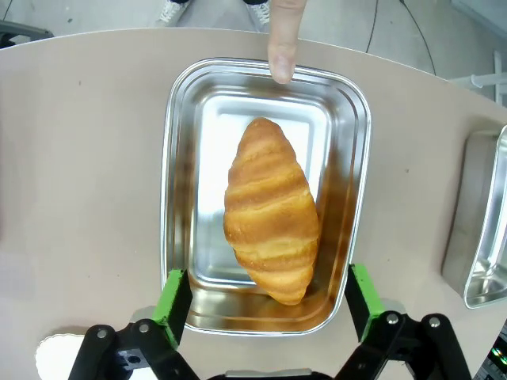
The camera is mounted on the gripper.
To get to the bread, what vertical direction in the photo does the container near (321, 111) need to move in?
down

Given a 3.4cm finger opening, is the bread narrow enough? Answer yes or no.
no

